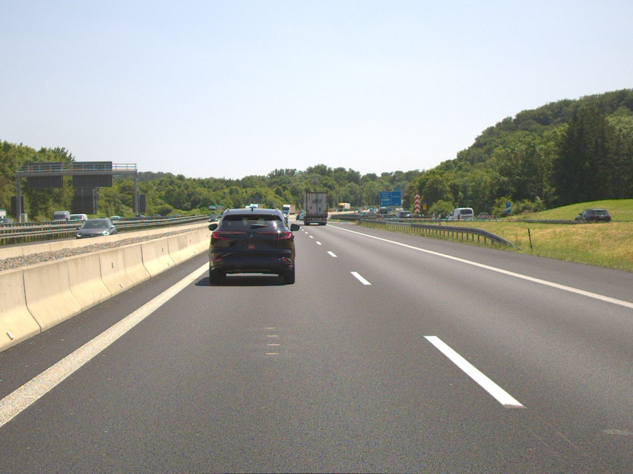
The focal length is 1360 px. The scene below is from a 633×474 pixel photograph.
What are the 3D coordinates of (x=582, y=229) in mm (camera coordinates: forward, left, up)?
(66162, -12946, 367)

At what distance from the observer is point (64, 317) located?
706 inches

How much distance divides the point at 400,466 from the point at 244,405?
2.70 meters

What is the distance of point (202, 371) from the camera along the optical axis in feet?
42.2

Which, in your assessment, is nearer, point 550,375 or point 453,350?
point 550,375

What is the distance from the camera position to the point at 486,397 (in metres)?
11.2

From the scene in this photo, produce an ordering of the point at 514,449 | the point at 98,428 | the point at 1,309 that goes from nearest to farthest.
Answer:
the point at 514,449 < the point at 98,428 < the point at 1,309

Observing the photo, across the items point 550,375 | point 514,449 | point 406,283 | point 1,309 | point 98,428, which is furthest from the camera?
point 406,283

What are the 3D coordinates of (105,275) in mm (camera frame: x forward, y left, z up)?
(22992, 3580, -646)

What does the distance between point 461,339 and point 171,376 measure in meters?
4.93

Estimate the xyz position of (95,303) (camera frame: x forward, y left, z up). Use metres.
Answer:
(20.54, 3.36, -1.01)

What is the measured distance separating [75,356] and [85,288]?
21.7 ft

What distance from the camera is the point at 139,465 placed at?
8.14 m

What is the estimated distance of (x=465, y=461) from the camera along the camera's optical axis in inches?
326

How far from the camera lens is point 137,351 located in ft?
48.1

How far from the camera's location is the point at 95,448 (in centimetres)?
869

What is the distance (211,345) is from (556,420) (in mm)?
6103

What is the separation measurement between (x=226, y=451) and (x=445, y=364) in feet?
17.0

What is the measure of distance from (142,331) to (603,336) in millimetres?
5708

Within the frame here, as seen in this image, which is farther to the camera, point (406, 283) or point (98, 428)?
point (406, 283)

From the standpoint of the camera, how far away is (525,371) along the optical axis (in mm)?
13044

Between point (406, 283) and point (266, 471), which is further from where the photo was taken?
point (406, 283)

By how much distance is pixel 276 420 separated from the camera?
9.88 meters
